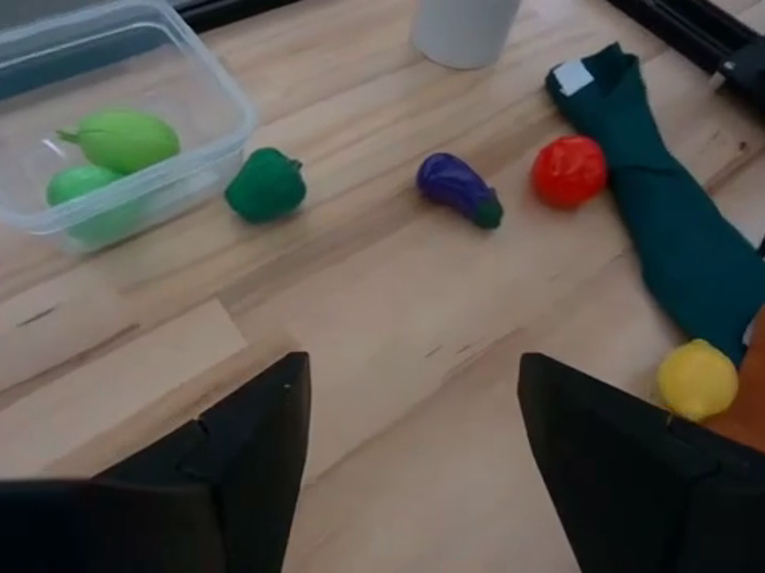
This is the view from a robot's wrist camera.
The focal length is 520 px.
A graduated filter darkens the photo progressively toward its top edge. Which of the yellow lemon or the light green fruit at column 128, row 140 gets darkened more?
the light green fruit
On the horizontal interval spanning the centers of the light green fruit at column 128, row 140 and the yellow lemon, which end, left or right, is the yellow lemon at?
right
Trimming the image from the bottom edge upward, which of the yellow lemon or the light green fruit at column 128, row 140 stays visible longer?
the light green fruit
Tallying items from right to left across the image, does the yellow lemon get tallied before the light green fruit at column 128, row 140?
yes
